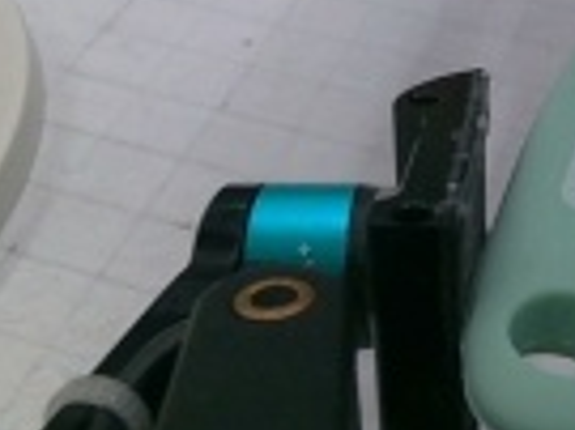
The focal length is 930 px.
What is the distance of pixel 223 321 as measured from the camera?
0.072 metres

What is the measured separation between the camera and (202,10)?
11.72 inches

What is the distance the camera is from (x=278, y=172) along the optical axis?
0.829 feet

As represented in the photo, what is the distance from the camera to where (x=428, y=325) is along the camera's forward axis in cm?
7.7

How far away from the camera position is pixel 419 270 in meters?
0.076

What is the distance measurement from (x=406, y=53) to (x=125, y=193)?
89 mm

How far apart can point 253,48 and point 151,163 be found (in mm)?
50

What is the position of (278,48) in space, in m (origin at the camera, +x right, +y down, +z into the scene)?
(-0.002, -0.050, 0.283)

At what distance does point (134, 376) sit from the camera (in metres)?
0.076

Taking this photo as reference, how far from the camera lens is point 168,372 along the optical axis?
0.077m

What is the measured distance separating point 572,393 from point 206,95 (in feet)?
0.701

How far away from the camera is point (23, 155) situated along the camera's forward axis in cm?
25.8

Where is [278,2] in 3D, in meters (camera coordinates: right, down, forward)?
(-0.002, -0.067, 0.297)

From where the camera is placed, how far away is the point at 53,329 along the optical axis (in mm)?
230

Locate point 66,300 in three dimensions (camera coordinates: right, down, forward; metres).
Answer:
(-0.049, 0.019, 0.235)
